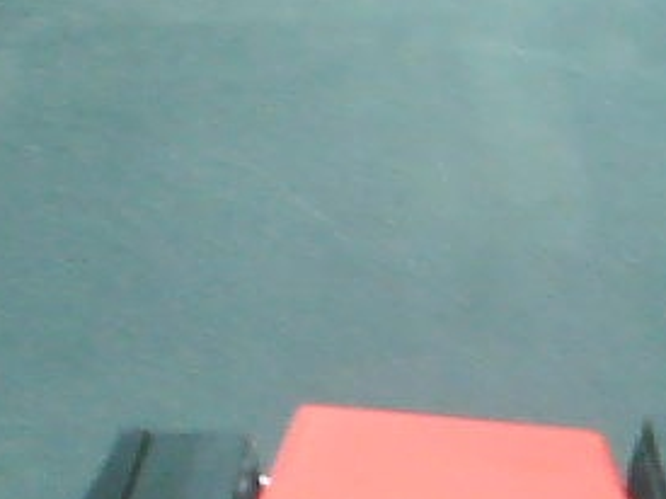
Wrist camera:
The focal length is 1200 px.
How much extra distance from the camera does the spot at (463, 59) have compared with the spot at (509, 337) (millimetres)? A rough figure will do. 142 millimetres
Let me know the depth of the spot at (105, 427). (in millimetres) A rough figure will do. 441 millimetres
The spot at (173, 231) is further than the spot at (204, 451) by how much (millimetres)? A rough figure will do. 415 millimetres
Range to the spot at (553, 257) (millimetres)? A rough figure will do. 506 millimetres
